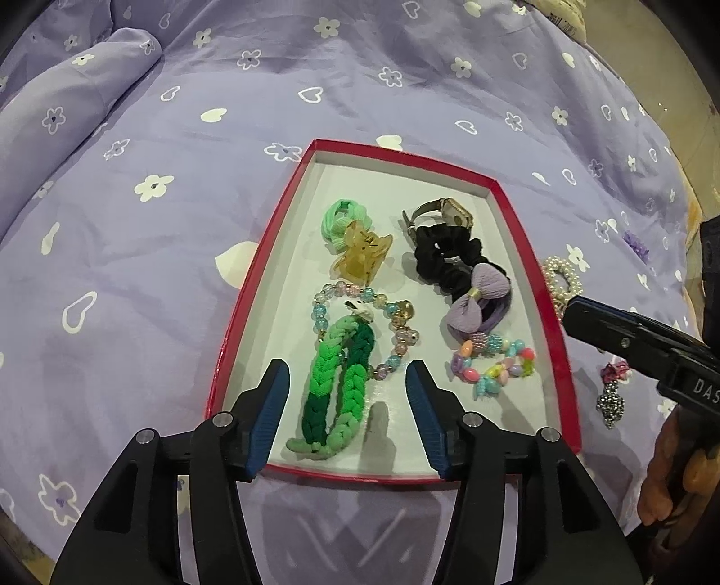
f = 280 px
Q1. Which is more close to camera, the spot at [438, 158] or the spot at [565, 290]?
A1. The spot at [565, 290] is nearer.

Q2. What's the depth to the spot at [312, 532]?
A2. 10 cm, roughly.

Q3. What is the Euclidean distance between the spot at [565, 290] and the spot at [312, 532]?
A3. Roughly 30 cm in a straight line.

